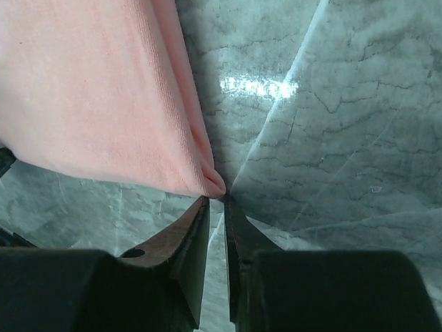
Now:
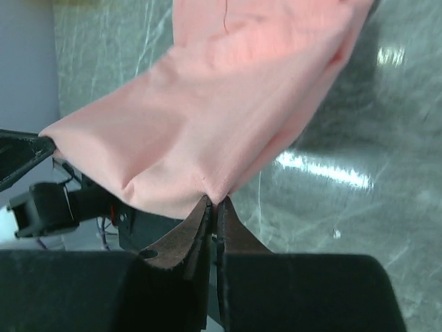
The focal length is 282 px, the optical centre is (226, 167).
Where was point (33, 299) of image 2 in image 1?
on the gripper
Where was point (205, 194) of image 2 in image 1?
moved
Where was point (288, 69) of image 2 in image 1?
hidden
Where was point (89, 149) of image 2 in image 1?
out of view
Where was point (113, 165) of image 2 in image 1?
out of view
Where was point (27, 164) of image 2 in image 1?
out of view
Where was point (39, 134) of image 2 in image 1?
out of view
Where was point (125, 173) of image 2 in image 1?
out of view
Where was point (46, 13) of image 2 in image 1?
out of view
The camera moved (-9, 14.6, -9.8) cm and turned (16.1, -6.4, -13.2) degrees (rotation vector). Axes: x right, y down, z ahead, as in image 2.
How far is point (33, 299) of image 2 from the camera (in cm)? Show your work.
Same point in image 1: it moves with the camera, so can't triangulate
Estimated depth: about 3.1 cm
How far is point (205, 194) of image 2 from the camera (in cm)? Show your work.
Same point in image 1: it moved, so can't triangulate
Estimated depth: about 14.5 cm
